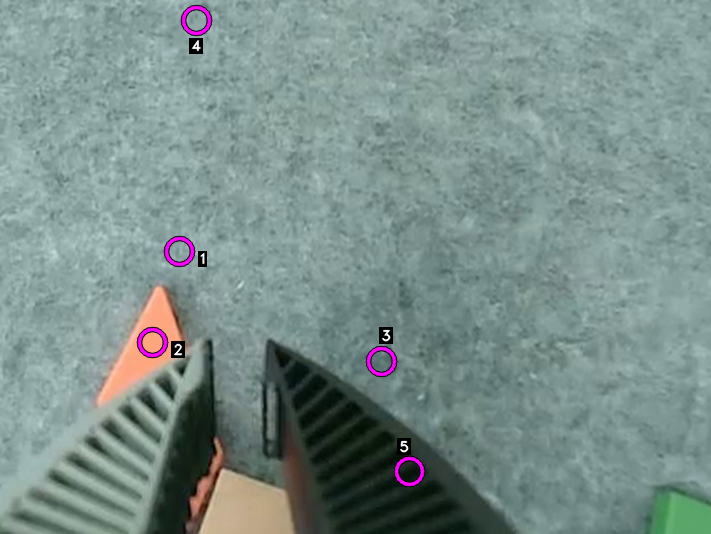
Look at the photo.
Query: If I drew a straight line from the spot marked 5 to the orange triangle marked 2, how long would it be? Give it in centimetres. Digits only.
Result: 11
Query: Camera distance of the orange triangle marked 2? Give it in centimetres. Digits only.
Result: 19
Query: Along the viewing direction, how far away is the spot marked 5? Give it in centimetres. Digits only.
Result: 10
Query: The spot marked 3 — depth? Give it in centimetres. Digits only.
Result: 21
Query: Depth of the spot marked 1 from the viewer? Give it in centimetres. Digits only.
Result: 21
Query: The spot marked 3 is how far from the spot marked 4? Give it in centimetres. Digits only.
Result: 13
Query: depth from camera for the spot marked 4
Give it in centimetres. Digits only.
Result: 24
